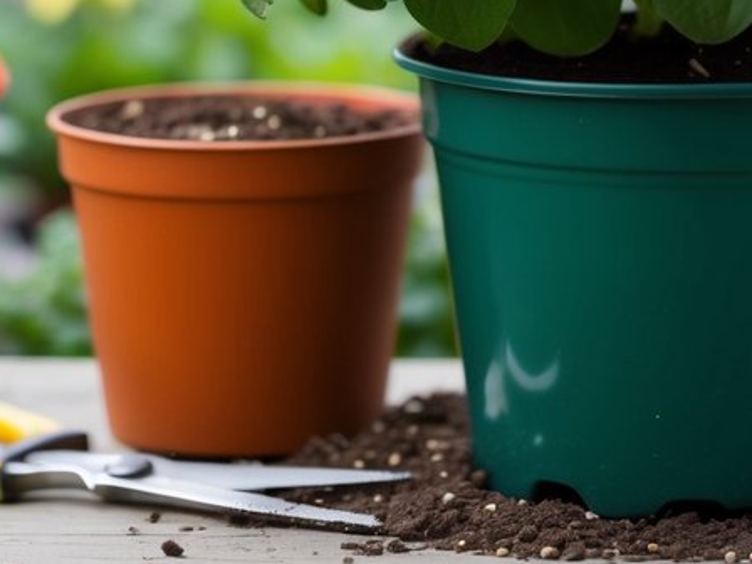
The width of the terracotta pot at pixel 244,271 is 12.7 cm.
